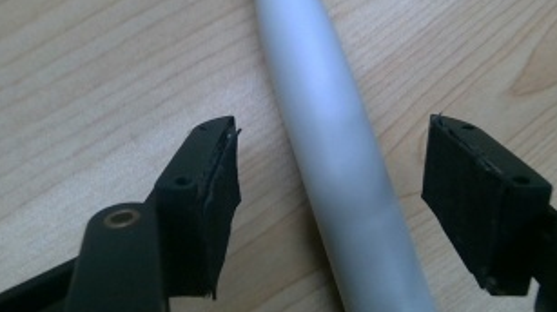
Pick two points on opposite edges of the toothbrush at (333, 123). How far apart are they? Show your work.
Physical size ≈ 2.3 cm
Edges: (291, 138), (365, 113)
Apparent size = √((365 - 291)² + (138 - 113)²) = 78 px
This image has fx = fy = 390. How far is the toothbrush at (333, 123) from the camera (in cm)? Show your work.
Depth = focal length × physical size / apparent size = 390 × 2.3 / 78 = 11.5 cm
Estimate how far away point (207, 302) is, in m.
0.121
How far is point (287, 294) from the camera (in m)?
0.123
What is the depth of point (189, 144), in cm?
8.4
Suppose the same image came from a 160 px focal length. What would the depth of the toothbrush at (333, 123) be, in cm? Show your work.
Depth = focal length × physical size / apparent size = 160 × 2.3 / 78 = 4.7 cm
